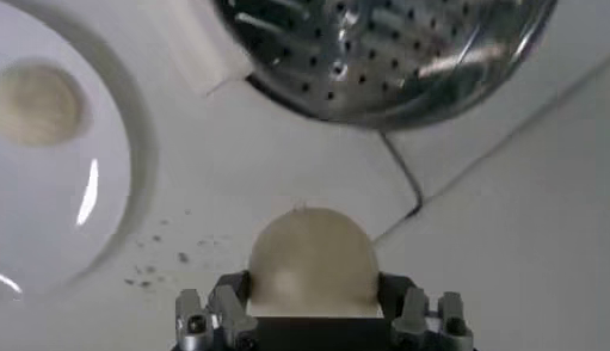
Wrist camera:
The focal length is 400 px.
<question>Point x=305, y=142 — depth?</question>
<answer>about 51.0 cm</answer>
<question>Which is closer to where the photo was taken from, point x=597, y=184 or point x=182, y=153?</question>
<answer>point x=182, y=153</answer>
<question>Which is closer to the camera if you compare point x=205, y=276 and point x=521, y=131?</question>
<answer>point x=205, y=276</answer>
<question>Estimate the camera's range to point x=245, y=257.</question>
<answer>about 51.3 cm</answer>
<question>Need depth of point x=202, y=293 from the camera.</question>
<answer>about 50.2 cm</answer>
